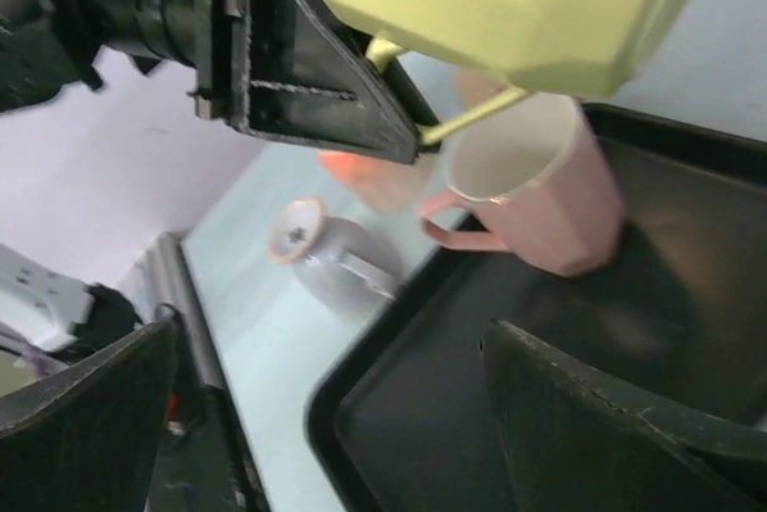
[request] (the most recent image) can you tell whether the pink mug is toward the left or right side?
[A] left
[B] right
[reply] B
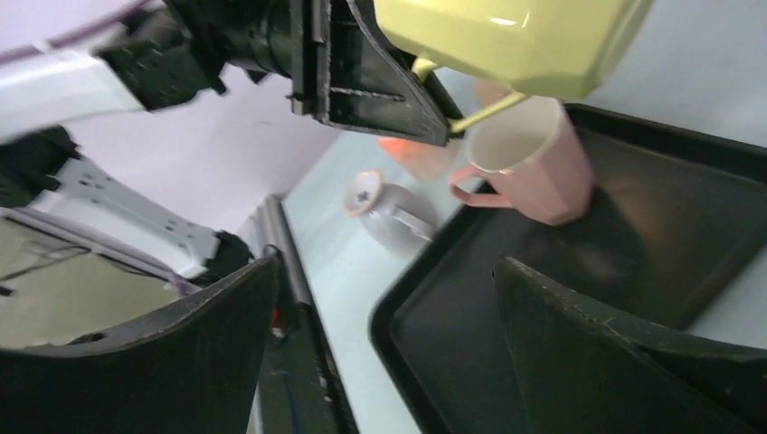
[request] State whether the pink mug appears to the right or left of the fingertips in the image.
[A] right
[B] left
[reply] A
